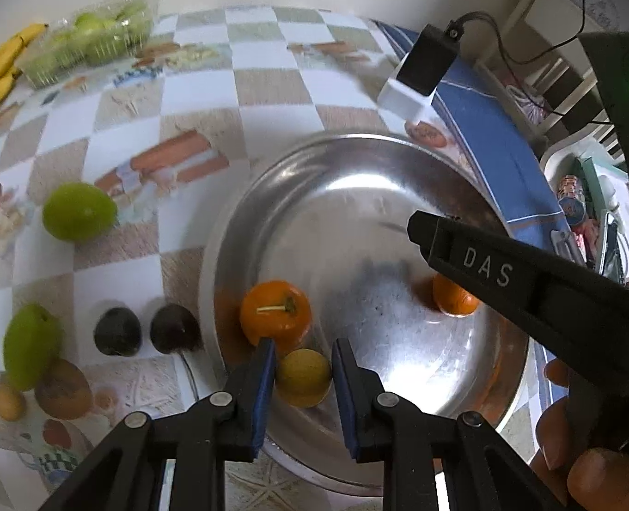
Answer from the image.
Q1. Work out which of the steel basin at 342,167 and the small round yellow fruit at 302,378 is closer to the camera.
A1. the small round yellow fruit

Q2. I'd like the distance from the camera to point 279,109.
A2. 21.6 cm

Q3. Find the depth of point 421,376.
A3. 16.8 cm

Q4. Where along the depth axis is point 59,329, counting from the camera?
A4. 12.0 cm

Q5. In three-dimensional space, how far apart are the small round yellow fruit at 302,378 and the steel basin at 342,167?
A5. 14.1 cm

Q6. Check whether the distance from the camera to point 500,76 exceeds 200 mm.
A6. yes

